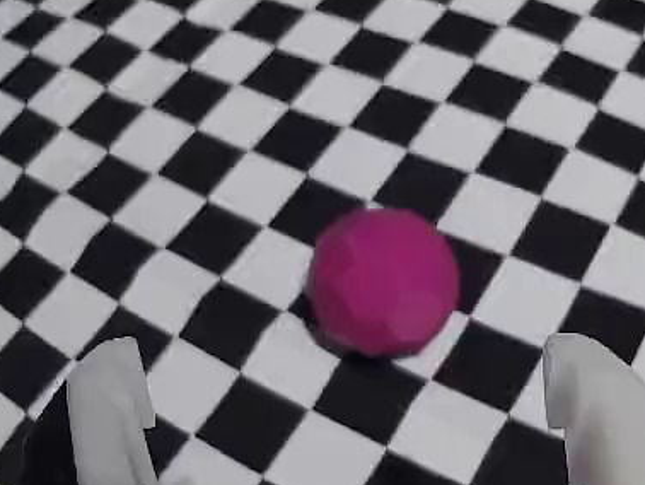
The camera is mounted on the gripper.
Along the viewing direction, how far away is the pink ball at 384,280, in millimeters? The distance between the lens and the pink ball at 384,280 is 198 millimeters.
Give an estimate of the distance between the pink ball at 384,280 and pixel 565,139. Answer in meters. Straight-line distance, the pink ball at 384,280 to pixel 565,139: 0.086 meters.
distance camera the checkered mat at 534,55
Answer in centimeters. From where the picture was taken, the checkered mat at 534,55 is about 27.8 centimeters away.
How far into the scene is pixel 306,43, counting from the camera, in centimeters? The range from the camera to pixel 306,43 is 29.4 centimeters.
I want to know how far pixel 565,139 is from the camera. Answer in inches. From the viewpoint of this photo, pixel 565,139 is 10.0 inches away.
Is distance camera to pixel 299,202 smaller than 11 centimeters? nope
